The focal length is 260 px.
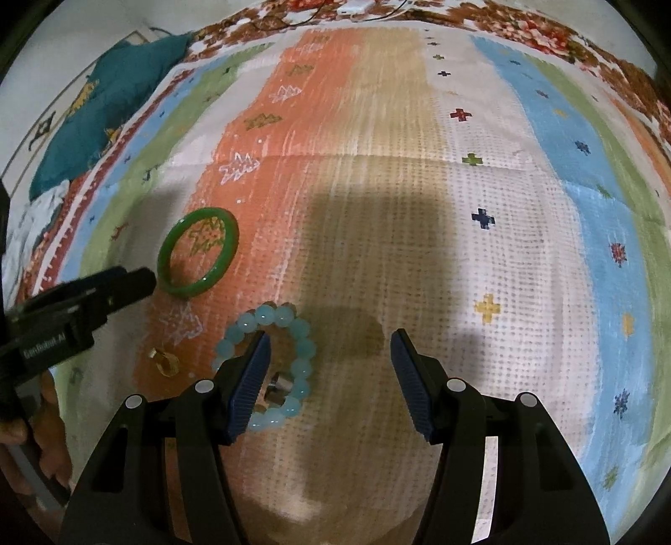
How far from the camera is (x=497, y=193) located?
0.145m

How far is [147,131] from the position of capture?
12.11 inches

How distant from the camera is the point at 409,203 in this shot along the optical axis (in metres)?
0.155

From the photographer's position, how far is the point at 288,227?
0.165 meters

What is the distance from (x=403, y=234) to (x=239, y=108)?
9.95 inches

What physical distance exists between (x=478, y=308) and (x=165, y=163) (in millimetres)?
332

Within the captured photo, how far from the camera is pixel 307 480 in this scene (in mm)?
103

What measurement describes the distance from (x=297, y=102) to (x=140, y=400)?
0.282m

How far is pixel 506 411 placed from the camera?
0.210 ft

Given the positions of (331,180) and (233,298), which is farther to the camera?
(331,180)

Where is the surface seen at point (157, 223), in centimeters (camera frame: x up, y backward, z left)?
(4.8, -19.5, 16.5)

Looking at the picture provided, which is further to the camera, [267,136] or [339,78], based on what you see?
[339,78]

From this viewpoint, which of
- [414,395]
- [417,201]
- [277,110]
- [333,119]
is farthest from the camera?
[277,110]

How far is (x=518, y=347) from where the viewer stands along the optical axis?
0.359ft

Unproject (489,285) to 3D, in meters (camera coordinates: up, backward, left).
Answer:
(-0.006, -0.126, -0.087)

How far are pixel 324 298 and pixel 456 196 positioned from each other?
4.21 inches

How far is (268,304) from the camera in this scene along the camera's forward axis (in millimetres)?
147
